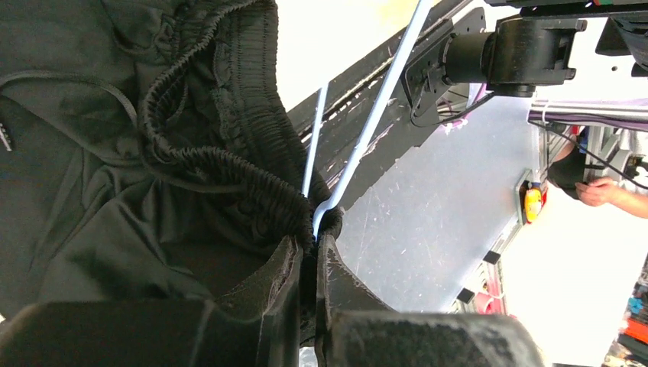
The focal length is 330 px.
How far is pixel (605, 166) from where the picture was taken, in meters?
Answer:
About 1.088 meters
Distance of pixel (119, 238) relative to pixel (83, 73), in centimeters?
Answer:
About 11.3 centimeters
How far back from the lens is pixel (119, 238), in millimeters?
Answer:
About 236 millimeters
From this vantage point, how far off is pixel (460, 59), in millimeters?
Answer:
About 423 millimeters
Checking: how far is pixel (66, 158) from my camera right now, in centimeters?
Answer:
About 21.3 centimeters
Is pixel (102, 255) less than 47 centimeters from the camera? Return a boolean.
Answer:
True
